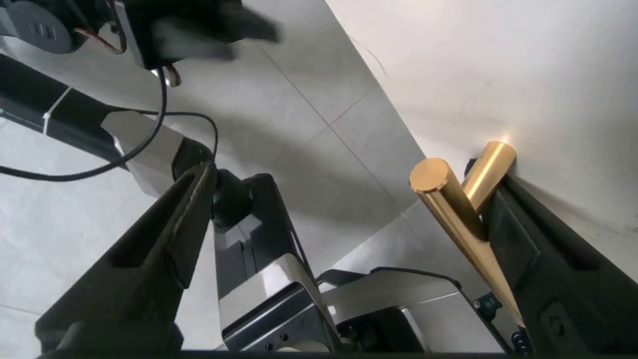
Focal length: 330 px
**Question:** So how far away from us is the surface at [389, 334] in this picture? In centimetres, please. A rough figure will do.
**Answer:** In this image, the depth of the surface at [389, 334] is roughly 71 centimetres.

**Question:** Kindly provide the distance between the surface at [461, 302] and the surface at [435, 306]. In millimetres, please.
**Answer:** The Euclidean distance from the surface at [461, 302] to the surface at [435, 306] measures 53 millimetres.

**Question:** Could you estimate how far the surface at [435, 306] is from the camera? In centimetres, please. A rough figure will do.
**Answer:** The range from the camera to the surface at [435, 306] is 69 centimetres.

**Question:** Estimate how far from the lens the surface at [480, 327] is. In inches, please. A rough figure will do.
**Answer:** Along the camera's viewing axis, the surface at [480, 327] is 25 inches out.

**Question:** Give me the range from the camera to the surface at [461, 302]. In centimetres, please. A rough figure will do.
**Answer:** From where the picture was taken, the surface at [461, 302] is about 67 centimetres away.

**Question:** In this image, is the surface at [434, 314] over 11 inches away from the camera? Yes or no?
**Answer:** yes

